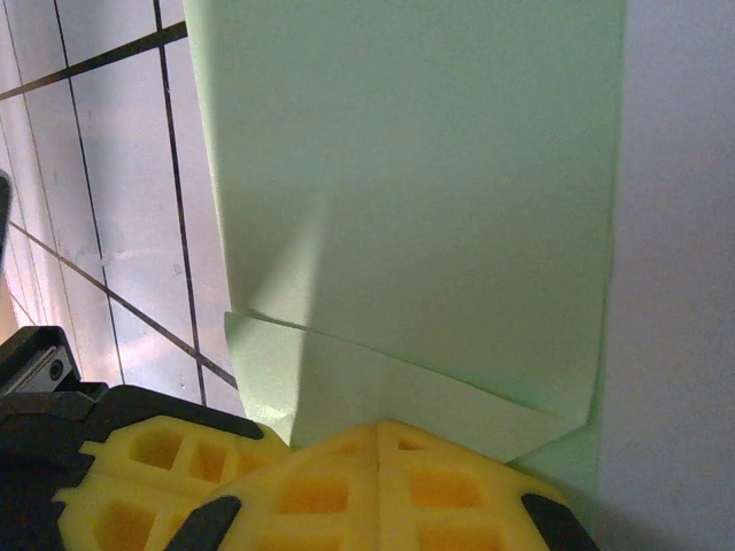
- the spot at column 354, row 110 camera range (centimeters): 8
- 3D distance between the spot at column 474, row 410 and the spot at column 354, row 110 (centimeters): 6
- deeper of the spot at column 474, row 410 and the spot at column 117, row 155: spot at column 117, row 155
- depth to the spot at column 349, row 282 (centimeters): 9
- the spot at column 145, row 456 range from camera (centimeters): 10
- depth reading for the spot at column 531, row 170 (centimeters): 6
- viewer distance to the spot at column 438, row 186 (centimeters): 7
